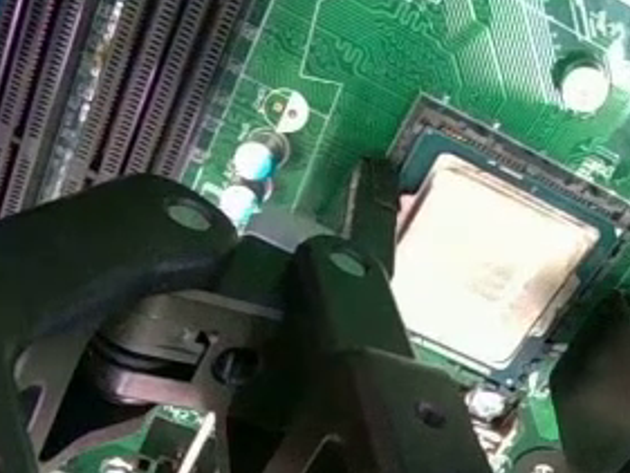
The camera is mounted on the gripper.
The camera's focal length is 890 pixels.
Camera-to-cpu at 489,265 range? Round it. 15 centimetres
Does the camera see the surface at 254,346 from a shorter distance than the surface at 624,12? yes
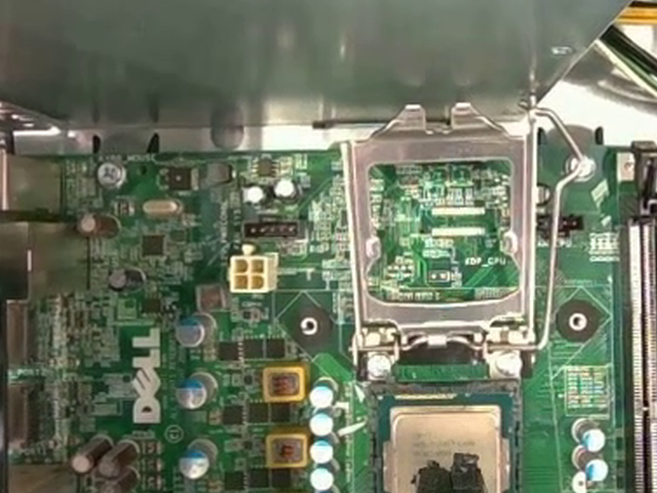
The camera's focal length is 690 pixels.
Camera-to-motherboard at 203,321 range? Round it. 20 centimetres
